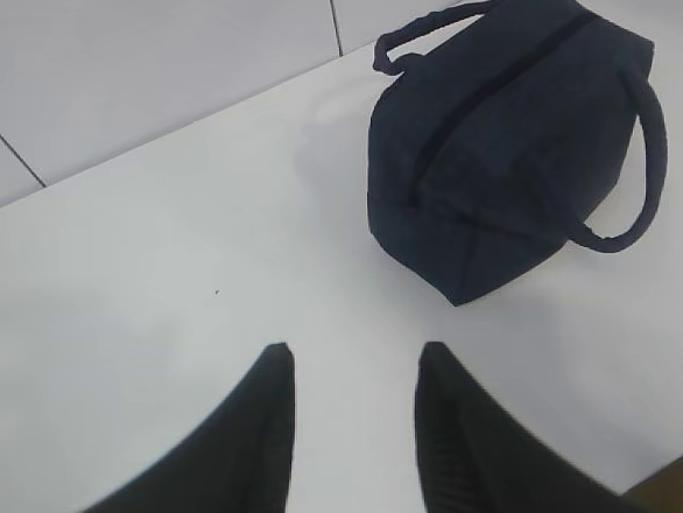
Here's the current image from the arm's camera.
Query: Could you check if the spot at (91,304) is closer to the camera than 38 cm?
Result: no
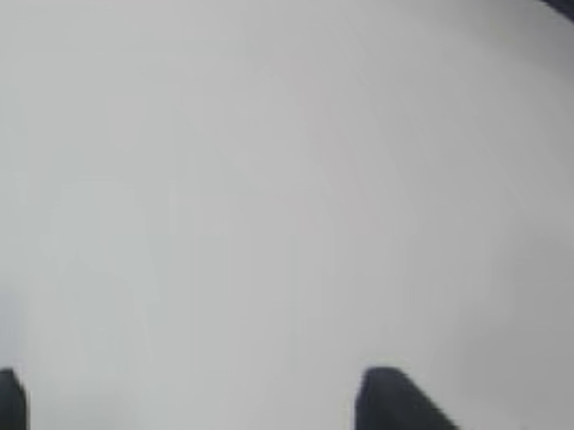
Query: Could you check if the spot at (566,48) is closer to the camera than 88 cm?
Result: yes
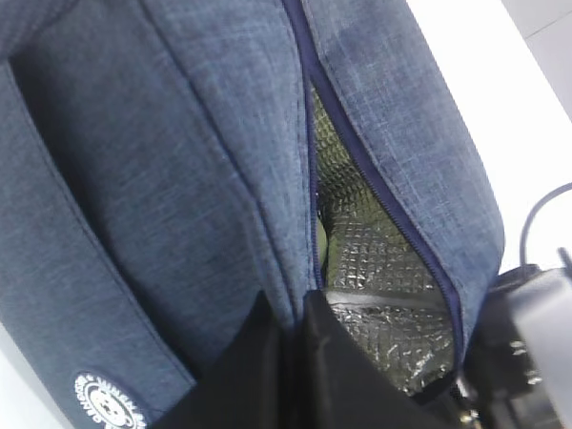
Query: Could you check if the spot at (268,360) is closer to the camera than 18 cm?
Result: yes
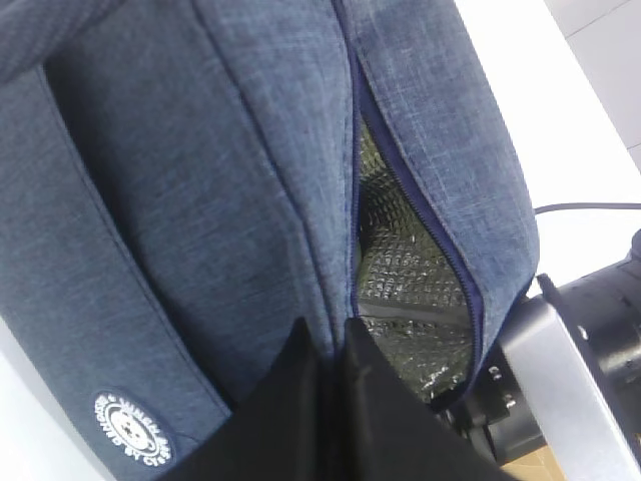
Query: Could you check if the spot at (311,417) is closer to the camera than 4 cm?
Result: no
